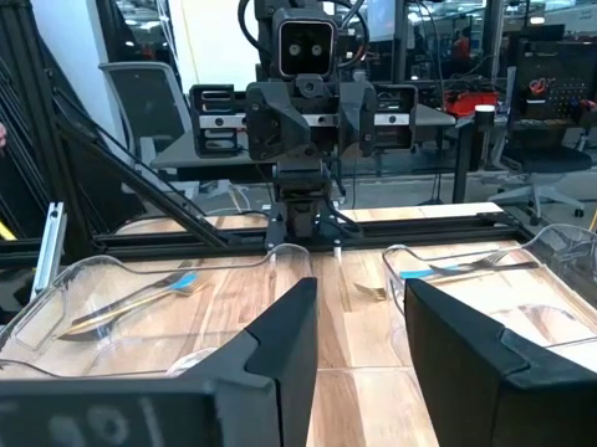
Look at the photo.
Question: Depth-wise, which is further back, the point at (475, 149) or the point at (504, 132)?
Answer: point at (475, 149)

Question: Which one is deeper in the image, the point at (142, 323) or the point at (213, 214)?
Answer: point at (213, 214)

Question: Compare the depth of the point at (506, 167) and the point at (428, 353); which is closer to the camera?
Answer: point at (428, 353)

Question: Give the depth of the point at (189, 31) relative to the camera. (Unit: m)
Answer: 2.75

Question: How far is the point at (428, 353) from the point at (189, 31)? (Unit: m)
Answer: 3.07

Question: what is distance between the point at (475, 149) and the point at (142, 323)
(Unit: m)
Answer: 3.02

Question: From the point at (213, 214), how far is the point at (504, 132)? (Unit: m)
Answer: 1.99

